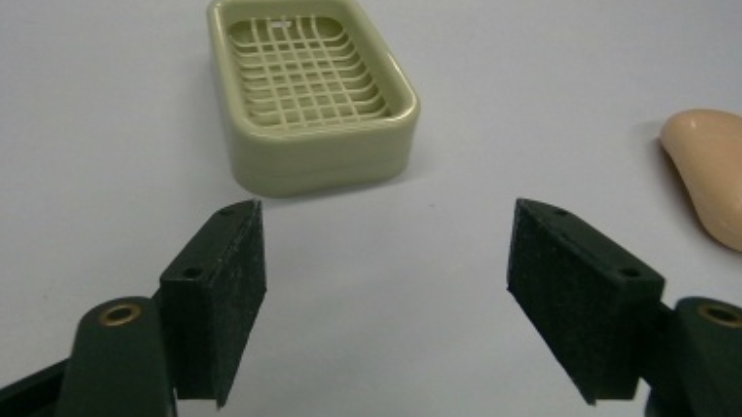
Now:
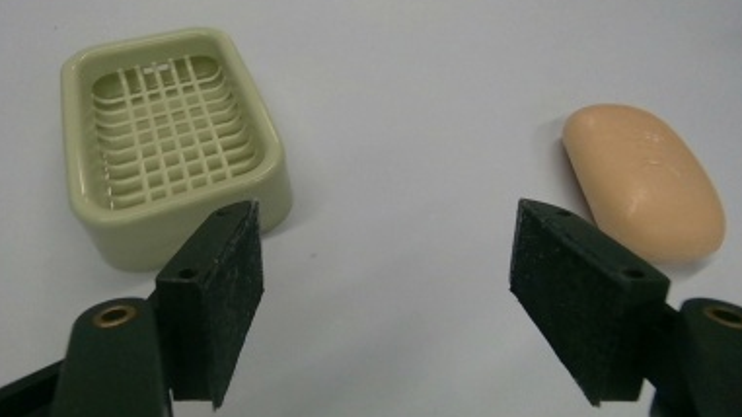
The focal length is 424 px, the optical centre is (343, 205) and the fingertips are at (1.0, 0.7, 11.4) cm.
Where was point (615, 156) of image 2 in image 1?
[722, 154]
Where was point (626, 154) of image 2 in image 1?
[733, 153]
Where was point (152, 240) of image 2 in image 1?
[283, 167]
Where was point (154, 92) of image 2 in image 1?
[283, 43]
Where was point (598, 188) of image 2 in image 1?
[704, 180]
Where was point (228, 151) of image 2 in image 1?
[357, 101]
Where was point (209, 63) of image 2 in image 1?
[331, 25]
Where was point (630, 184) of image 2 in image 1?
[739, 178]
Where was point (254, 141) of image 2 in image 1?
[385, 94]
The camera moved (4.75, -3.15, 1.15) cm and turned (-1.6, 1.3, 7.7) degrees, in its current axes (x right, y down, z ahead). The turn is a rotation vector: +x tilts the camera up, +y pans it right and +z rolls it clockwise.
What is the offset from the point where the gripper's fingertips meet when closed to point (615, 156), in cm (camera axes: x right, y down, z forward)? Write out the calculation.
Match in image 1: (722, 154)
Lens distortion: small
With the camera's turn undone = (722, 154) rotated by (1.6, -1.3, -7.7) degrees = (696, 94)
Parallax in x = 696 − 615 = 81 px
Pixels from centre = 696 − 343 = 353 px
Depth = (focal length × move right − pixels from centre × move ahead) / parallax = (424 × 4.75 − 353 × 1.15) / 81 = (2014 − 405.95) / 81 = 1608.05 / 81 = 19.9 cm
Right of the camera ≈ 13.0 cm
Down from the camera ≈ -2.3 cm
Offset = (right, down, depth) − fingertips = (13.0, -2.3, 19.9) − (1.0, 0.7, 11.4) = (12.0, -3.0, 8.5) cm
Is that point where the fingertips would close? no
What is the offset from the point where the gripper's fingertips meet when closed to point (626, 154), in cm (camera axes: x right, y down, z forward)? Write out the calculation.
Match in image 1: (733, 153)
Lens distortion: small
With the camera's turn undone = (733, 153) rotated by (1.6, -1.3, -7.7) degrees = (707, 92)
Parallax in x = 707 − 626 = 81 px
Pixels from centre = 707 − 343 = 364 px
Depth = (focal length × move right − pixels from centre × move ahead) / parallax = (424 × 4.75 − 364 × 1.15) / 81 = (2014 − 418.6) / 81 = 1595.4 / 81 = 19.7 cm
Right of the camera = (x − centre x) × depth / focal length = (626 − 343) × 19.7 / 424 = 13.1 cm
Down from the camera = (y − centre y) × depth / focal length = (154 − 205) × 19.7 / 424 = -2.4 cm
Offset = (right, down, depth) − fingertips = (13.1, -2.4, 19.7) − (1.0, 0.7, 11.4) = (12.1, -3.1, 8.3) cm
Is that point where the fingertips would close? no
